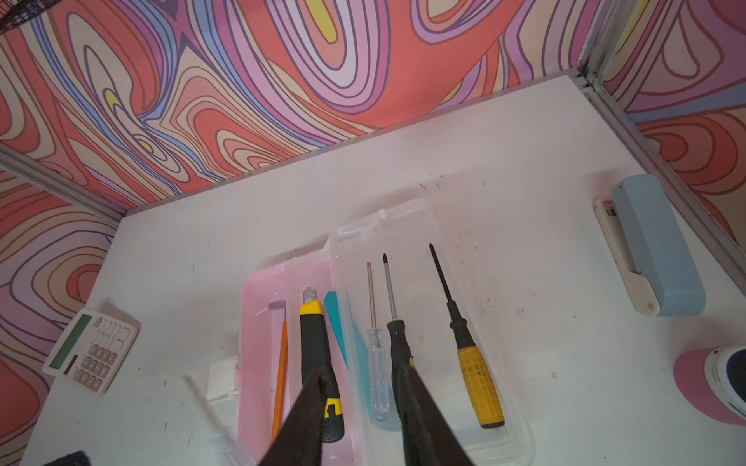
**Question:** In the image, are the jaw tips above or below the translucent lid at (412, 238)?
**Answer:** In the image, the jaw tips are below the translucent lid at (412, 238).

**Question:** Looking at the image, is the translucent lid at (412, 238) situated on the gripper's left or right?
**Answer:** That's right.

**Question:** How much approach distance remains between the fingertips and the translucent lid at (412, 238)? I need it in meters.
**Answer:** I'd say 0.209 m.

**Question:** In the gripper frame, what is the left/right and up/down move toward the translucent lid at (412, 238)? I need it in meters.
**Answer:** It's 0.067 m to the right and 0.056 m down.

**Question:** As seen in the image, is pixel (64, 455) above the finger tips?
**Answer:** No.

